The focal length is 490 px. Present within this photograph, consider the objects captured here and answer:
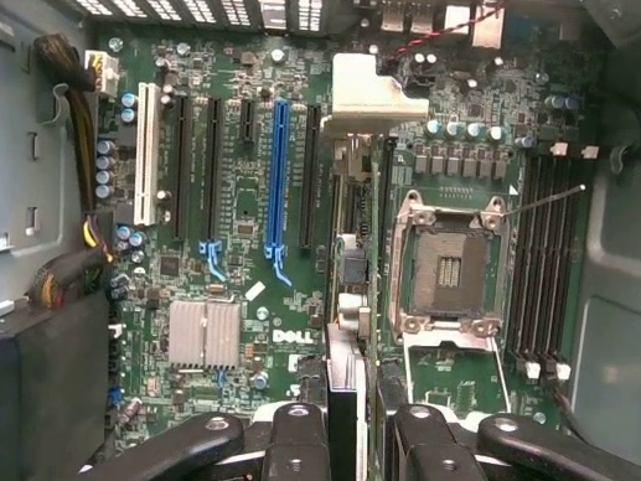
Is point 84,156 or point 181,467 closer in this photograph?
point 181,467

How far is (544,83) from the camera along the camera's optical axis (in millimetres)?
313

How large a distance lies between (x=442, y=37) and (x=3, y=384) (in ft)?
0.951

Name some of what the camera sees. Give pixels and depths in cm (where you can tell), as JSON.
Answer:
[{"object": "gpu", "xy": [346, 289]}, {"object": "motherboard", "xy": [236, 289], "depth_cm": 31.9}]

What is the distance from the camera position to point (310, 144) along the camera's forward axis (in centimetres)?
30.7

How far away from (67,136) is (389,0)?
0.206m

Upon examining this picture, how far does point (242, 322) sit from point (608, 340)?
230 mm

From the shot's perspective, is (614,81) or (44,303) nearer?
(44,303)

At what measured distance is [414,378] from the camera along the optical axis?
1.086ft

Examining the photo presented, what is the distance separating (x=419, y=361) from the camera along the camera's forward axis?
1.083ft

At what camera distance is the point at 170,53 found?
0.301 m

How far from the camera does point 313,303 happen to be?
1.057 feet

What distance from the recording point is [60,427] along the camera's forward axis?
24.1 centimetres

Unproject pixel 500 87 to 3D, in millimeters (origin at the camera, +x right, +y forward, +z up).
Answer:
(116, 312, 99)

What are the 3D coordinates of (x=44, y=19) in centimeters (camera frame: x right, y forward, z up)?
(-14.3, 24.8, 11.5)

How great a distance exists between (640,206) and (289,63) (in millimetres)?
228

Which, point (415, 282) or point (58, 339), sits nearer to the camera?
point (58, 339)

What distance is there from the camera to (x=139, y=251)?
31.3cm
